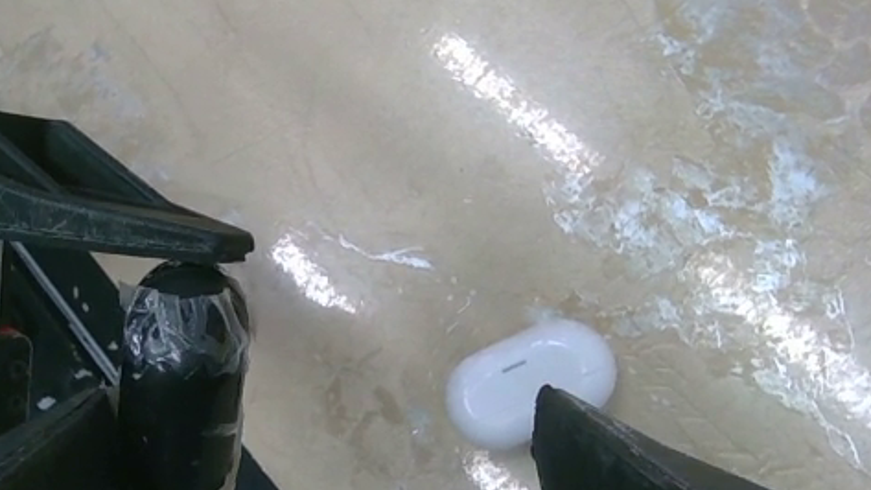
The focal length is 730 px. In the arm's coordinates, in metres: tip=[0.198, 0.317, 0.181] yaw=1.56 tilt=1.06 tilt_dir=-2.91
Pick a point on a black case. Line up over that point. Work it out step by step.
Black case: pixel (179, 419)
Spot straight below the gripper: (481, 407)
Gap right in the image: about -0.015 m
Gap up in the image: about -0.003 m
Image right, in the arm's axes = (cos(yaw), sin(yaw)) = (cos(1.56), sin(1.56)) = (0.011, 1.000)
Image up, in the arm's axes = (-sin(yaw), cos(yaw)) = (-1.000, 0.011)
Move = gap right * image right + gap up * image up = -0.015 * (0.011, 1.000) + (-0.003) * (-1.000, 0.011) = (0.003, -0.015) m
New position = tip + move = (0.198, 0.317) + (0.003, -0.015) = (0.201, 0.302) m
Distance to move = sqrt(0.003^2 + (-0.015)^2) = 0.015 m
Lined up before moving (within 0.02 m)? 0.015 < 0.02, so yes
